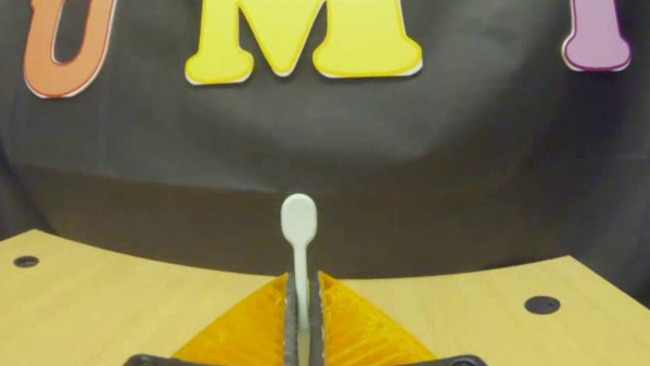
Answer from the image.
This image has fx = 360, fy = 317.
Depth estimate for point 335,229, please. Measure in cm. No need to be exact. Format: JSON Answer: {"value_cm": 52}
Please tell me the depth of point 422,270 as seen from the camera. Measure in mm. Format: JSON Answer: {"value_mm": 535}
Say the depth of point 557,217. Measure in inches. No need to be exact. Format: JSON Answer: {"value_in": 19}
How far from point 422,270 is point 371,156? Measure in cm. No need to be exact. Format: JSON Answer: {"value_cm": 23}
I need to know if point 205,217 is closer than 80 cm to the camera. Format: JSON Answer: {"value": true}
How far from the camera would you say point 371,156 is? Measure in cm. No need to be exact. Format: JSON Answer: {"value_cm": 47}
